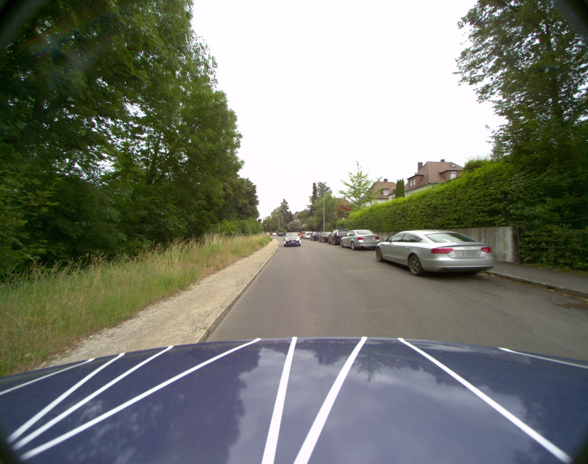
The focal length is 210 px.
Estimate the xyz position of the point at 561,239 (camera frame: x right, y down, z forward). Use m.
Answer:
(7.64, 0.14, 5.92)

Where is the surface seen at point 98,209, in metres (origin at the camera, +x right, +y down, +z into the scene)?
(-6.62, -0.82, 6.93)

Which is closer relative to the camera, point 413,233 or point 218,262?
point 218,262

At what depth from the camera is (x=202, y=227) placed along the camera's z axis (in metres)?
17.3

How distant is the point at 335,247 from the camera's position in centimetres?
1862

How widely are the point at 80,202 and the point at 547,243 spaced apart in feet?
48.2

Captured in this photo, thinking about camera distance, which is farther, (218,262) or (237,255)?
(237,255)

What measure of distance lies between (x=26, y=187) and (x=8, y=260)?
1.68 metres

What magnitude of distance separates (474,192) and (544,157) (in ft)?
7.84

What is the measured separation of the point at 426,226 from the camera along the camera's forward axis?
11560 mm

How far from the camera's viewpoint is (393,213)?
15319 millimetres

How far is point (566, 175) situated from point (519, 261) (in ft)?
9.33

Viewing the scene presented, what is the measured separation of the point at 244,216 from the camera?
107 ft

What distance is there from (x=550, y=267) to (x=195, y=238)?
1904cm

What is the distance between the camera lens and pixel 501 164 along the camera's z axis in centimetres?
781

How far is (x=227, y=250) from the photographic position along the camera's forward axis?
909 cm

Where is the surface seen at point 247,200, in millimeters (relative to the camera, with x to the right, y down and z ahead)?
(-7734, -5540, 33748)

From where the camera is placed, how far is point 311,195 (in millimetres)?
64815

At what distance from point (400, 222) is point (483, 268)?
9731mm

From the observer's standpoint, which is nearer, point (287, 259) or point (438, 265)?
point (438, 265)

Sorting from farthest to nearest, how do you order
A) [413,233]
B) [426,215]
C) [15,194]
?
[413,233] > [426,215] > [15,194]

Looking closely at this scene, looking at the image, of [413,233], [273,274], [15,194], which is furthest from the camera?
[413,233]

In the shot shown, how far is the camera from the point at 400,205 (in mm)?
14814
